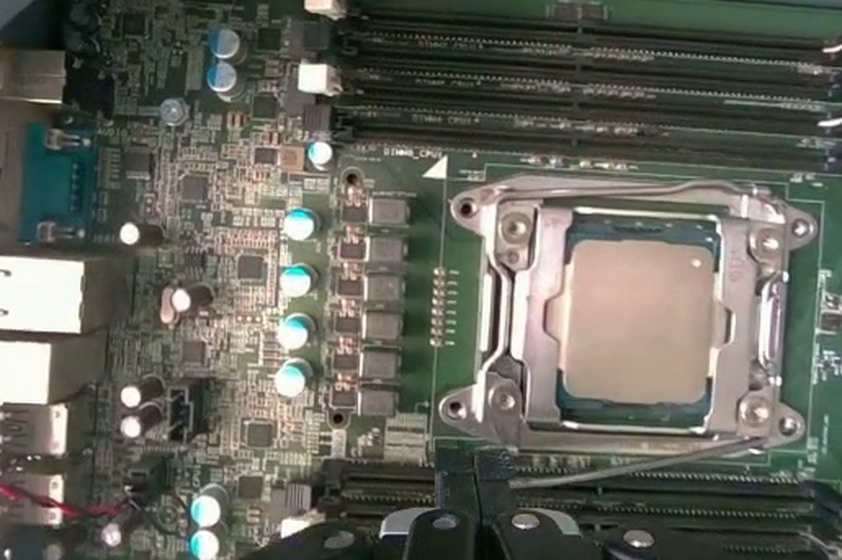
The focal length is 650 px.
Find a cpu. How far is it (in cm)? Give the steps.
Pixel: (641, 324)
Edge pixels: (546, 322), (712, 322)
Apparent size = 712 - 546 = 166 px
True size ≈ 4.5 cm
Depth = focal length × true size / apparent size = 650 × 4.5 / 166 = 17.6 cm
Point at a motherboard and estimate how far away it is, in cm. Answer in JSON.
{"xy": [239, 235], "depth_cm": 18.1}
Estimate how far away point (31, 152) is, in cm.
16.8
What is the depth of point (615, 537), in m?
0.109
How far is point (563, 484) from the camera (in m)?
0.181
